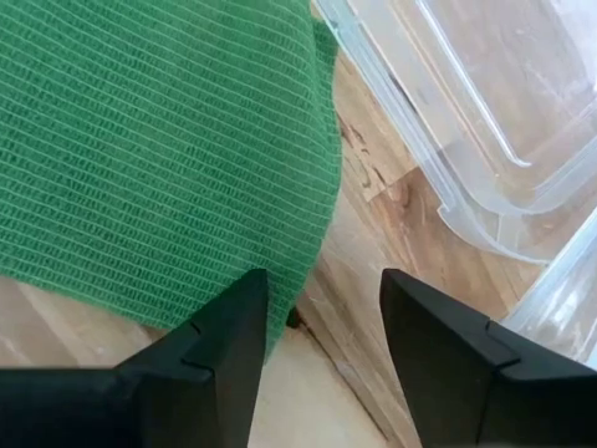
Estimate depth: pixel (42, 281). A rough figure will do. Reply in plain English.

About 10 cm from the camera.

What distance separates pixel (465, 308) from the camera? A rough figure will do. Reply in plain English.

8 cm from the camera.

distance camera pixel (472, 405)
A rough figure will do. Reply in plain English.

About 7 cm from the camera.

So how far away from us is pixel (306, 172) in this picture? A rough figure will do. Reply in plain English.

The depth is 11 cm.

